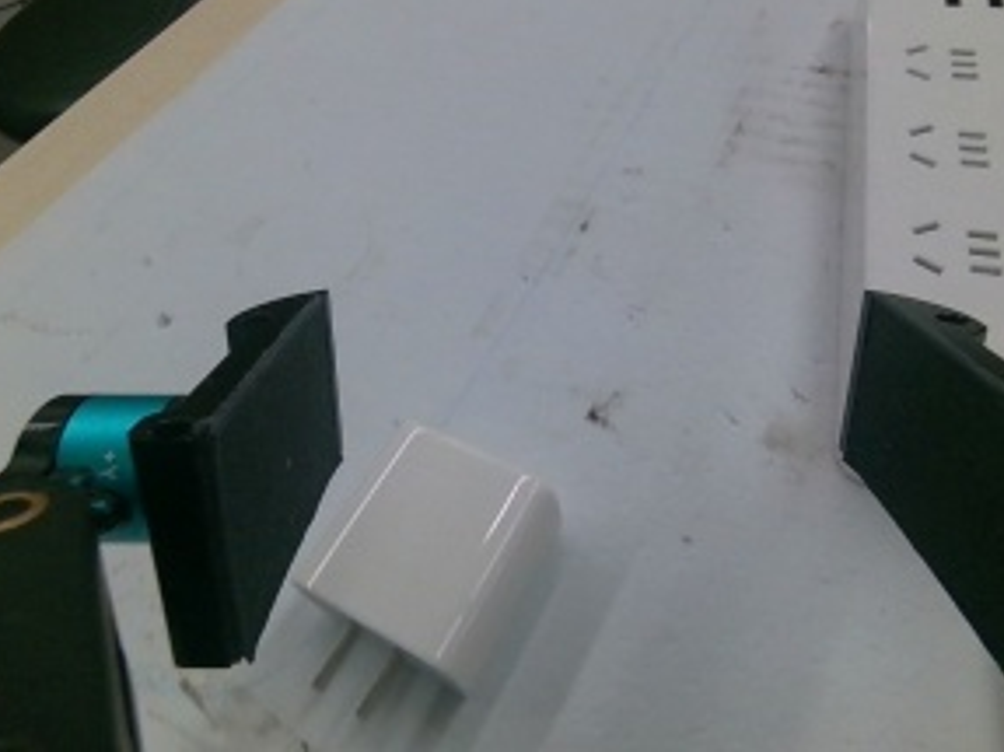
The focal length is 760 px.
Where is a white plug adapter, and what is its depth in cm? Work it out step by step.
Position in the image: (425, 564)
Edge pixels: (381, 634), (483, 454)
Apparent size = sqrt((483 - 381)**2 + (634 - 454)**2) = 207 px
Real size ~ 4.7 cm
Distance = focal length * real size / apparent size = 760 * 4.7 / 207 = 17.3 cm
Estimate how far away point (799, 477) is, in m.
0.204
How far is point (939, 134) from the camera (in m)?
0.232
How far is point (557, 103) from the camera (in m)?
0.309
